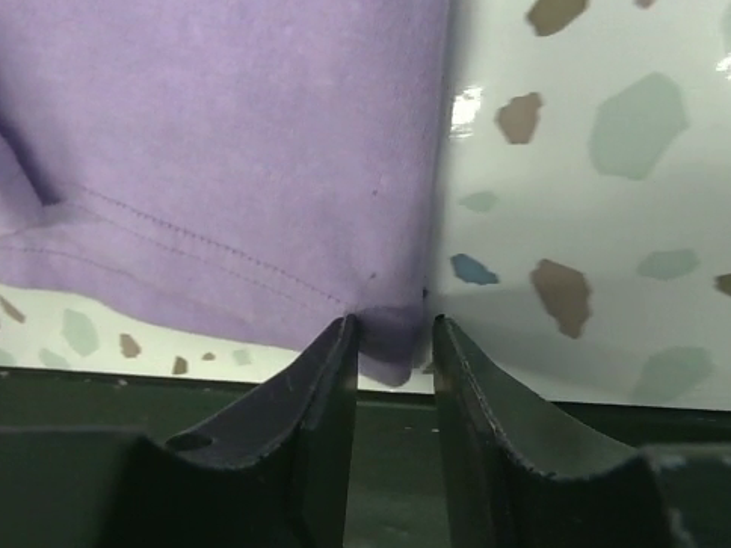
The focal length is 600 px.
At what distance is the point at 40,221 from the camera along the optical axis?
18.2cm

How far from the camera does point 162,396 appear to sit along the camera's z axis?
0.21 meters

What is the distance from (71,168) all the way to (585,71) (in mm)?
137

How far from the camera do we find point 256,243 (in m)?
0.16

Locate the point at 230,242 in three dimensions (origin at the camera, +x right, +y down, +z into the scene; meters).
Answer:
(-0.036, -0.009, 0.161)

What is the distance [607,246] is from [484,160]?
1.26 inches

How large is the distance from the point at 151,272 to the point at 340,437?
94 millimetres

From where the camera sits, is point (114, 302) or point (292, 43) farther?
point (114, 302)

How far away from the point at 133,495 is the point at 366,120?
0.10 meters

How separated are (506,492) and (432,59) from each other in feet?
0.29

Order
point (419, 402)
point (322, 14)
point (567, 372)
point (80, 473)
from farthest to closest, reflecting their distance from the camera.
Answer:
point (419, 402) > point (567, 372) > point (322, 14) > point (80, 473)

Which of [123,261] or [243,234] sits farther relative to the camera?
[123,261]

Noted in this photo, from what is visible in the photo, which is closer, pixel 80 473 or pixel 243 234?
pixel 80 473

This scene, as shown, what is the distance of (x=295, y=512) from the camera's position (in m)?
0.07

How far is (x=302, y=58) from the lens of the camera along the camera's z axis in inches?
5.03

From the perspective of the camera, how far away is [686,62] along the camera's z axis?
0.330 ft

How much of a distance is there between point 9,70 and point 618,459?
170 millimetres

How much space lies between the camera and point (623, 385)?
0.14 meters

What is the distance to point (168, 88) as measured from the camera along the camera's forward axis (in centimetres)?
14.4

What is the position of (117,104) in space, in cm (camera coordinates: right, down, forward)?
(-6.2, -4.3, 15.2)

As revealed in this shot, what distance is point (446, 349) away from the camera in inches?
4.99

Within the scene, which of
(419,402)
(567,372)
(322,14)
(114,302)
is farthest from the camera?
(114,302)

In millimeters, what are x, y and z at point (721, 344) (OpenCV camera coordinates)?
(76, 15, 123)
